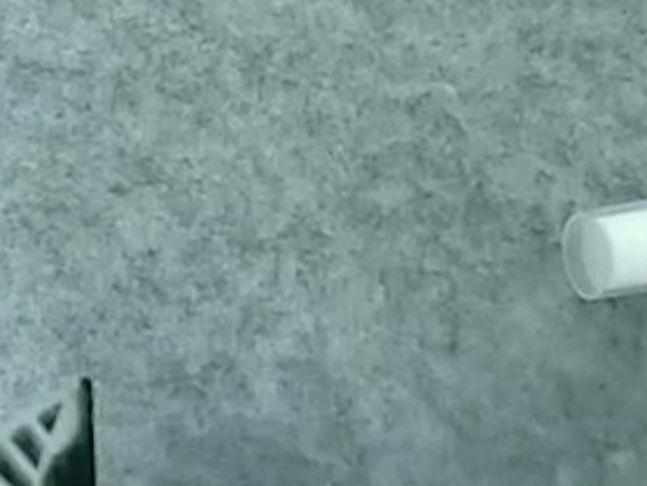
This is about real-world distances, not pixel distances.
Point x=370, y=38 and point x=470, y=438 sit about 8.7 cm from each other.
Between point x=31, y=442 and point x=524, y=356, the distance is 13.0 cm.
Point x=622, y=33 has a depth from the camera of 25.2 cm.
From the viewpoint of this photo, point x=470, y=438 is 21.5 cm away.
Weighing point x=31, y=442 against point x=599, y=274 for camera distance, the nearer is point x=31, y=442.
Point x=615, y=223 is at a depth of 21.9 cm.
In this image, the depth of point x=370, y=38 is roughly 23.3 cm.
